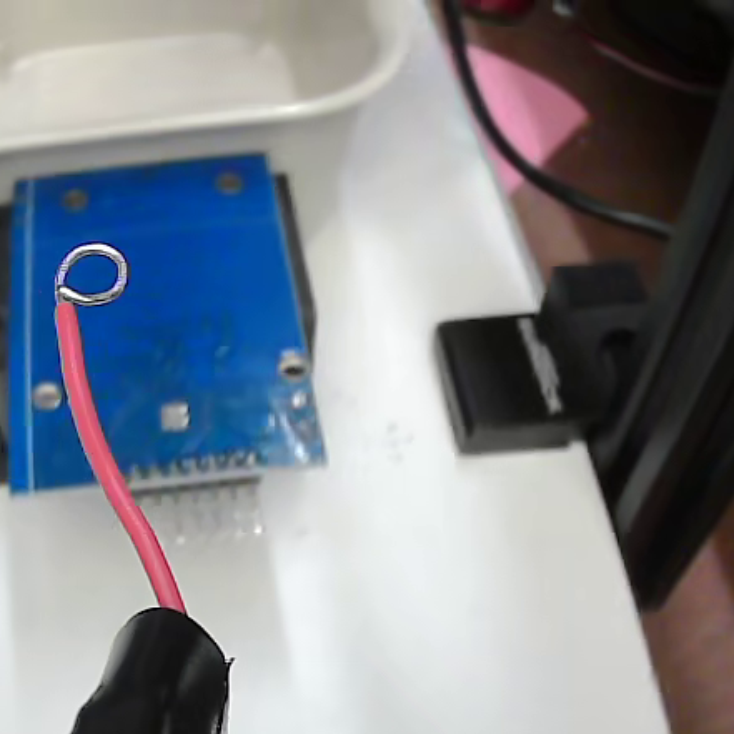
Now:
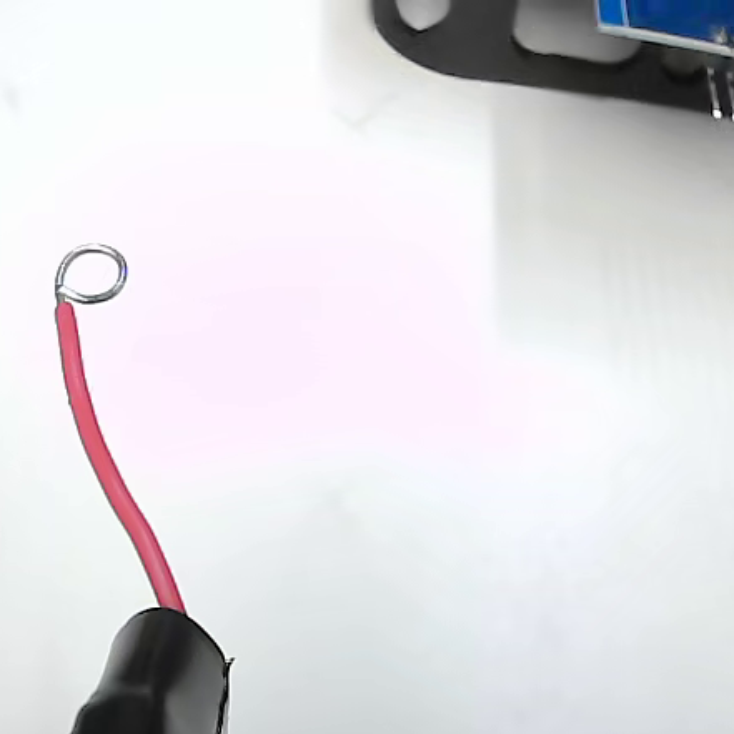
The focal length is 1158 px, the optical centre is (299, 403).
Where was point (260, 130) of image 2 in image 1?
out of view
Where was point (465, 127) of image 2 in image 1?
out of view
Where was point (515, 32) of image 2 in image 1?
[4, 440]
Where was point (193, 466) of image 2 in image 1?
out of view
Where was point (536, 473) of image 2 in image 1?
out of view
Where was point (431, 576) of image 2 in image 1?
out of view
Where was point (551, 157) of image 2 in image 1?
[56, 540]
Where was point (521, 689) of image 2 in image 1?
out of view
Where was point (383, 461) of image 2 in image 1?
out of view
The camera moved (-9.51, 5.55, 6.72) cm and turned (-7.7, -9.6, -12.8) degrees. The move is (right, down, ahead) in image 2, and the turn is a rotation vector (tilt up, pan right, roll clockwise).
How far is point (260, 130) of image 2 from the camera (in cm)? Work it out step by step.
Match in image 1: out of view, so can't triangulate
Depth ~ 32.9 cm
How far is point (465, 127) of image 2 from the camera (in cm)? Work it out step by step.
Match in image 1: out of view, so can't triangulate
Depth ~ 33.0 cm
